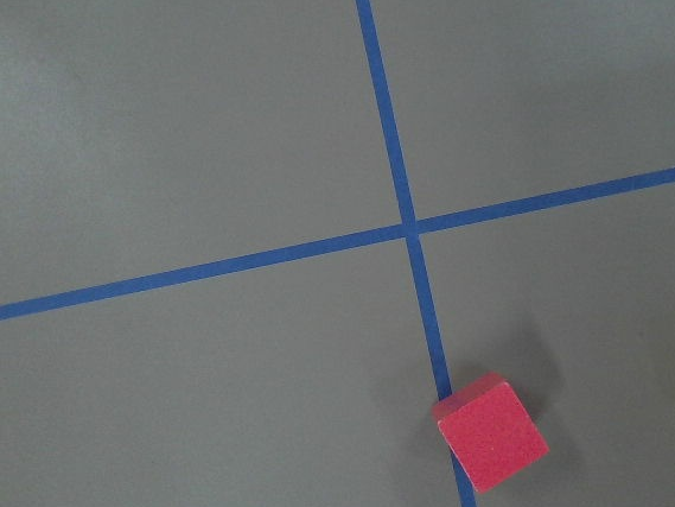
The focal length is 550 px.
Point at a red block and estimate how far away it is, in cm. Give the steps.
Pixel: (486, 425)
Opposite edges: (463, 388), (514, 472)
Size in pixels = √((514 − 463)² + (472 − 388)²) = 98 px
Real size ≈ 6.0 cm
Depth = focal length × real size / size in pixels = 550 × 6.0 / 98 = 33.7 cm
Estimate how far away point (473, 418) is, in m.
0.342
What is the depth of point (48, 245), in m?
0.393
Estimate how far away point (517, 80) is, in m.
0.397
